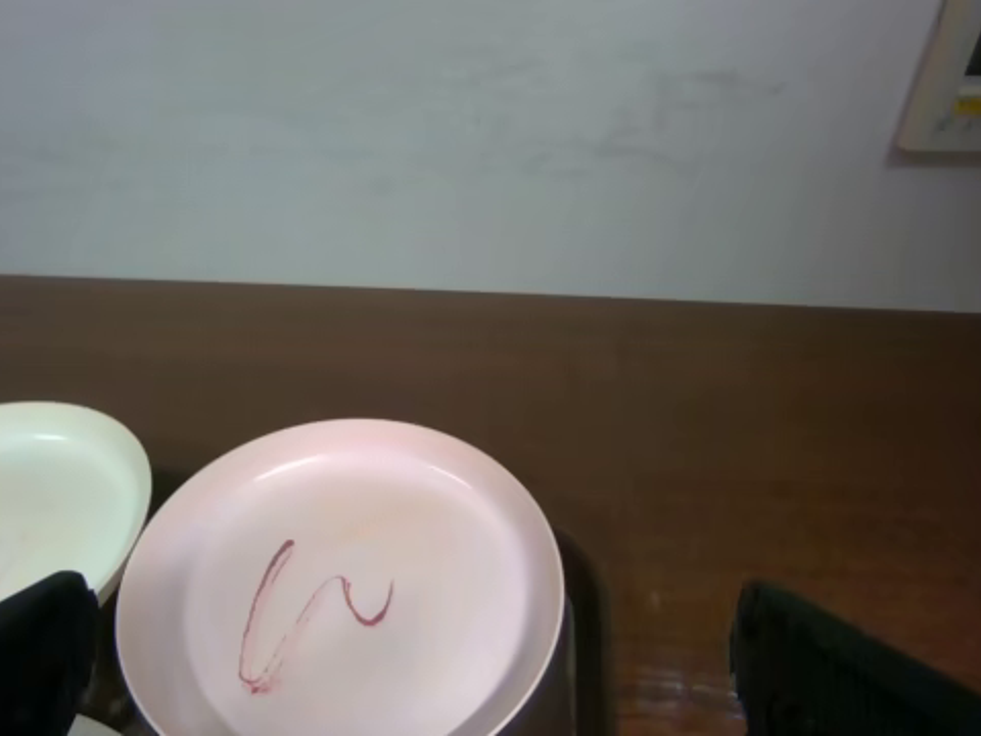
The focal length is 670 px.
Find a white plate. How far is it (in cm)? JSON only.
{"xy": [344, 585], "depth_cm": 29.2}
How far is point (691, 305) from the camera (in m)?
0.564
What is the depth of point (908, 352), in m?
0.487
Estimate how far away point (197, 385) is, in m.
0.462
